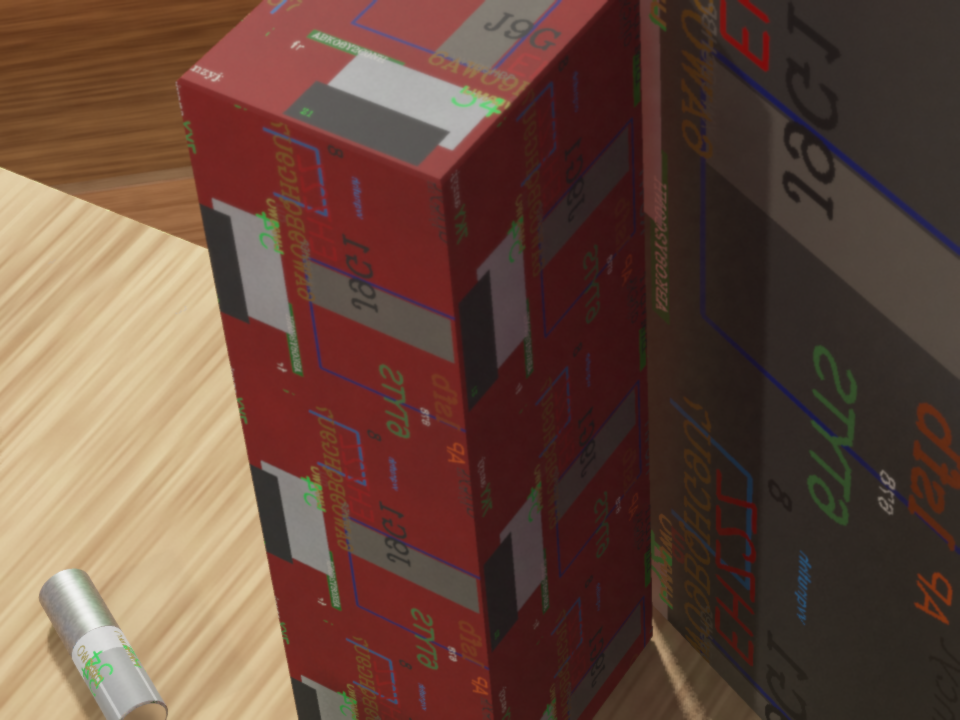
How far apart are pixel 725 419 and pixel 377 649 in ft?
0.313

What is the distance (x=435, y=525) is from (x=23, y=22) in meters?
1.384

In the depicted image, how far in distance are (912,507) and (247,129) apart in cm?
15.3

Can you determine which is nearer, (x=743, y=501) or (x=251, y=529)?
(x=743, y=501)

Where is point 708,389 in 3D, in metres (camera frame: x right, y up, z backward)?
(0.051, -0.007, -0.563)

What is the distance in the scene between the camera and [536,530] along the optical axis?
54.9cm

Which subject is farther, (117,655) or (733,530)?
(117,655)

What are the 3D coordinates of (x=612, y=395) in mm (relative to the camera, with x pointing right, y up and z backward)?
(29, -8, -558)

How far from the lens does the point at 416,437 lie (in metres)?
0.510

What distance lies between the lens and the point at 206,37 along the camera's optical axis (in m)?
1.851

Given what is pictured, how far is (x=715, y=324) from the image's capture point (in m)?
0.545

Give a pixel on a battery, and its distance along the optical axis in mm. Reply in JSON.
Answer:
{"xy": [100, 648], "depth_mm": 633}

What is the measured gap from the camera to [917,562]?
51.6 cm

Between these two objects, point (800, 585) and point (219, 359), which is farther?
point (219, 359)

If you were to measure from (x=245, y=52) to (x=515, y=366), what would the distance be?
8.4cm

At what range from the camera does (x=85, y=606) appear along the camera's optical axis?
25.29 inches

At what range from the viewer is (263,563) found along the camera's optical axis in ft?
2.188

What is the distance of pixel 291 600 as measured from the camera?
0.585m
